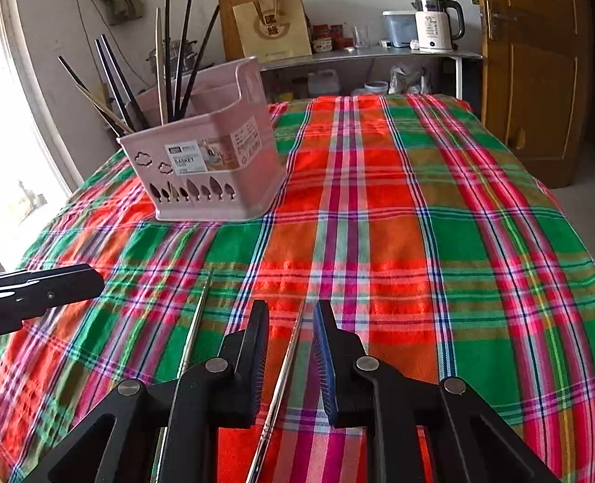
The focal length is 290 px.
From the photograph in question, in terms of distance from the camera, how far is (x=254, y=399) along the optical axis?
0.230 ft

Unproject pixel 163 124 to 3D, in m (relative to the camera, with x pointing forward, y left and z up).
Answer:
(0.237, 0.127, 0.111)

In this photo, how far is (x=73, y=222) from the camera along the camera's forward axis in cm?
36.3

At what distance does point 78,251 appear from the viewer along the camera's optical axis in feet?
0.957

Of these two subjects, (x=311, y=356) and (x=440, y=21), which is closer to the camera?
(x=311, y=356)

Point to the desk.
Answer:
(454, 251)

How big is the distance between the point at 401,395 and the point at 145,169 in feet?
0.972

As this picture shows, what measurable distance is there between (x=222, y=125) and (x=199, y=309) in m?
0.144

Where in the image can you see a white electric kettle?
(433, 29)

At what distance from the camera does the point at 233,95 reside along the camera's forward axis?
0.233 metres

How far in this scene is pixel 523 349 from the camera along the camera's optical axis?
127 mm

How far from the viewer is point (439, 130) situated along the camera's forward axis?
1.151 feet

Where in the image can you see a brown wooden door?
(534, 64)

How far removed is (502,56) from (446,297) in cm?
127.7

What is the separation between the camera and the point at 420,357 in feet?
0.479

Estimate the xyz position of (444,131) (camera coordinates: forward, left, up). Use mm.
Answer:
(343, -206, 151)

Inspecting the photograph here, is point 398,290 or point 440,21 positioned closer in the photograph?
point 398,290

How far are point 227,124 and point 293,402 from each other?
203 mm

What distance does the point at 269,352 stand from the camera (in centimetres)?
16.8

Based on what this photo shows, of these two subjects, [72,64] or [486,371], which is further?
[72,64]
